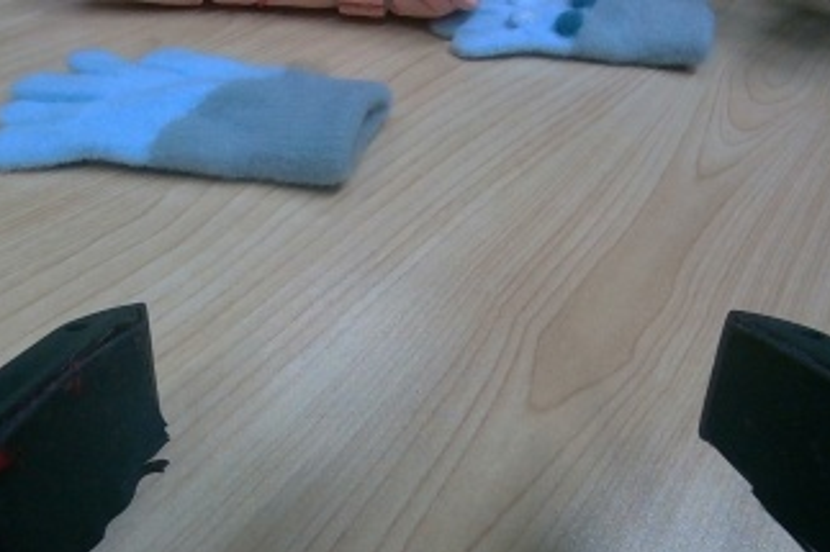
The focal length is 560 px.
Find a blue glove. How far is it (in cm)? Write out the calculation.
Position in the image: (186, 111)
Edge pixels: (3, 106), (380, 123)
Size in pixels = sqrt((380 - 3)^2 + (123 - 106)^2) = 377 px
Actual size ≈ 13.3 cm
Distance from the camera = focal length * actual size / size in pixels = 560 * 13.3 / 377 = 19.8 cm
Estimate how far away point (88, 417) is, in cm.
6.9
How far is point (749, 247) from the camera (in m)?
0.176
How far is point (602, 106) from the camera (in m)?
0.228
